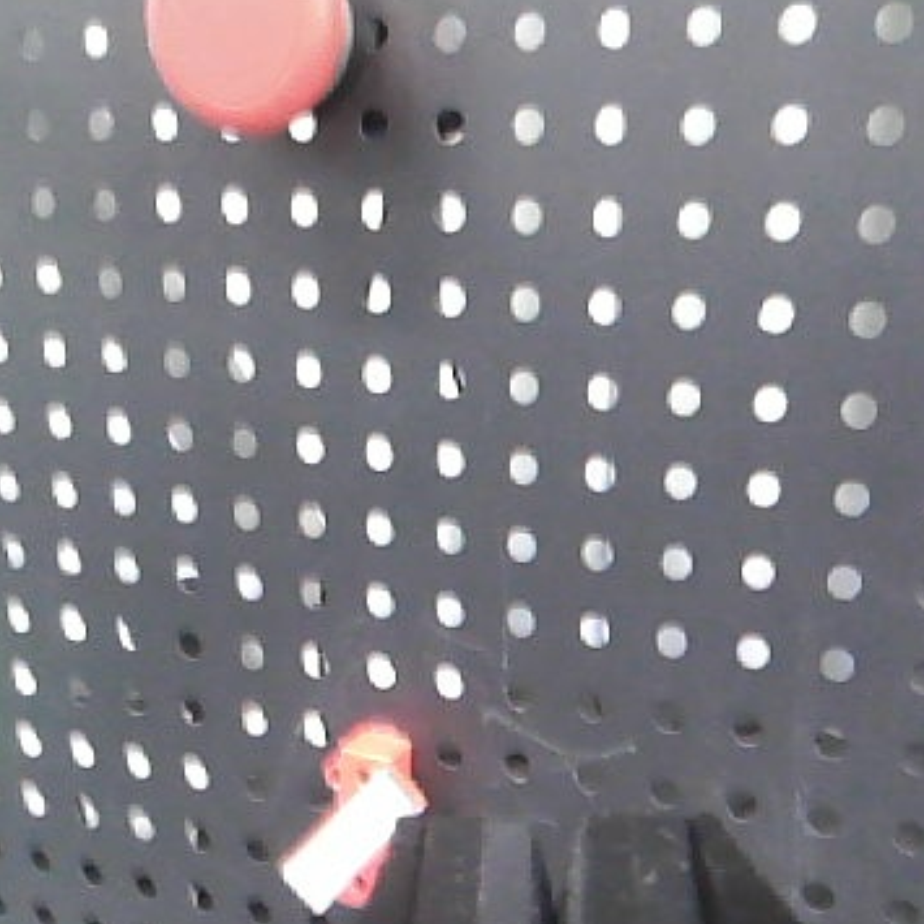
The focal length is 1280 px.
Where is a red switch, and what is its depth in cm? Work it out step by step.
Location: (251, 55)
Opposite edges: (154, 61), (347, 61)
Apparent size = 347 - 154 = 193 px
Real size ≈ 3.6 cm
Distance from the camera = focal length × real size / apparent size = 1280 × 3.6 / 193 = 23.9 cm
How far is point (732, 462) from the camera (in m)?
0.24
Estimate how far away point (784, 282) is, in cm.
22.6
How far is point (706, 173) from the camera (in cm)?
22.7
